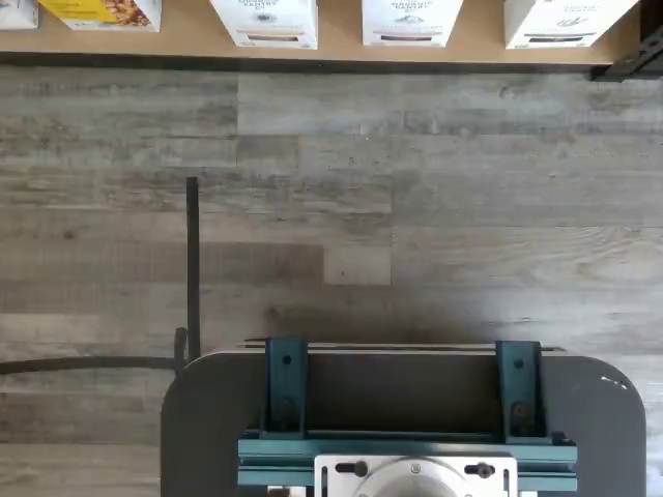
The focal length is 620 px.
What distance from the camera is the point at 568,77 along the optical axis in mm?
977

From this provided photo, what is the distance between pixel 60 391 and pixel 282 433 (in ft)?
1.85

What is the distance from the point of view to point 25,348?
1011 millimetres

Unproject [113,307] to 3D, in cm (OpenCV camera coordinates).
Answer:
(-36.3, 7.5, 100.5)

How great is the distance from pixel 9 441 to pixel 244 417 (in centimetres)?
57.2

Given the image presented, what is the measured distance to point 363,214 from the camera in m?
0.99

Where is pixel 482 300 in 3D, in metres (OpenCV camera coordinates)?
(0.223, 0.064, 0.980)

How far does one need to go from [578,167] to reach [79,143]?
79.0 centimetres

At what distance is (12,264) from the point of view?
101.2cm

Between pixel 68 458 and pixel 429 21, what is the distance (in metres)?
0.85

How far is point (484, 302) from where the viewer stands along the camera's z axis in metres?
0.98

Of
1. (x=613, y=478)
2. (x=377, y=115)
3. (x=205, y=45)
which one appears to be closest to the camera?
(x=613, y=478)

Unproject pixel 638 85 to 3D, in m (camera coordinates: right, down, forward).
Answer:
(0.461, -0.270, 0.973)

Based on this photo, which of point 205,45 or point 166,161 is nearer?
point 205,45

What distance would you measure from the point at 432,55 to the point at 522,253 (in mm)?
330

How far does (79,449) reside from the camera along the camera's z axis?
3.303 ft

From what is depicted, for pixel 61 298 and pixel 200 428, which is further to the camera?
pixel 61 298

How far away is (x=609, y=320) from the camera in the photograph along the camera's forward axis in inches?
38.34

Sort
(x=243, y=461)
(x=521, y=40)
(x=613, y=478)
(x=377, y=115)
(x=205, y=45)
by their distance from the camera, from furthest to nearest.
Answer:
(x=377, y=115) > (x=205, y=45) > (x=521, y=40) > (x=613, y=478) > (x=243, y=461)

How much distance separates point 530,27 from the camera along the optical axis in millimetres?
811

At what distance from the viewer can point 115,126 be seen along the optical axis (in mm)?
1005

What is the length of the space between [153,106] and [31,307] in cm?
37.7

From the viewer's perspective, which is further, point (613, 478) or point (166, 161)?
point (166, 161)
